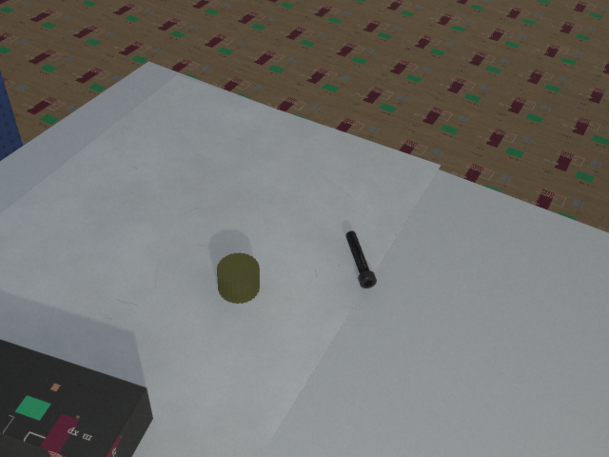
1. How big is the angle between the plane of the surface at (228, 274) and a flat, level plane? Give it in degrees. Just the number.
0
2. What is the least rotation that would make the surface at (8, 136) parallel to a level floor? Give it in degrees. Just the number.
90
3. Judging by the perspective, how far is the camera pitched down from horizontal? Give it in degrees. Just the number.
44
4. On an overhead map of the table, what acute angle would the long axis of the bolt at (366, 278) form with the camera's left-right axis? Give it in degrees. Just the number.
78
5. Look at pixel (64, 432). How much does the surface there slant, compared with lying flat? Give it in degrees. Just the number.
0
